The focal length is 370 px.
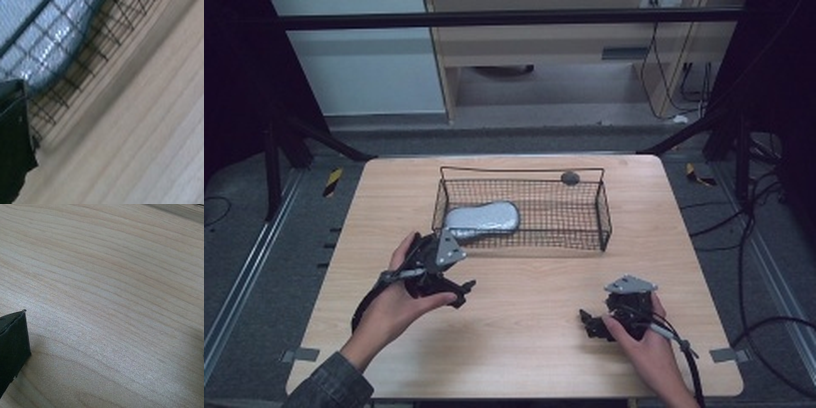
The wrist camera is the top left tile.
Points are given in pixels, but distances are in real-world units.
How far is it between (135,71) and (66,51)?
0.047 meters

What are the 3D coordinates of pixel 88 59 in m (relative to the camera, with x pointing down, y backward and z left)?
(-0.029, -0.256, 0.008)

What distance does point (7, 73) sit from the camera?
0.814 feet

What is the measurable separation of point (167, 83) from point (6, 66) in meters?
0.107

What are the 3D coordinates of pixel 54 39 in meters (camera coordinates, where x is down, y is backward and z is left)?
(-0.041, -0.245, 0.030)

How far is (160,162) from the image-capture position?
215 mm

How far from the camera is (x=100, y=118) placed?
240 mm

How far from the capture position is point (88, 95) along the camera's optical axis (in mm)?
249

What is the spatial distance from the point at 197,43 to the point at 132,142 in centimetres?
7.5

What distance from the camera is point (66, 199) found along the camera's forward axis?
23.4 centimetres

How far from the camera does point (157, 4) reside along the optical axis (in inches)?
9.68

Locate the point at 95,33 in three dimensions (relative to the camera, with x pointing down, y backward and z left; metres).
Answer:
(-0.049, -0.259, 0.004)

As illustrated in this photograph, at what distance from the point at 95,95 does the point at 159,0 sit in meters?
0.078

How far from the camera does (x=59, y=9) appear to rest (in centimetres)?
24.7

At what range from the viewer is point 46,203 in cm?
24.0

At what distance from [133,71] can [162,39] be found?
0.093 ft

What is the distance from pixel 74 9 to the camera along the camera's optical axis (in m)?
0.249
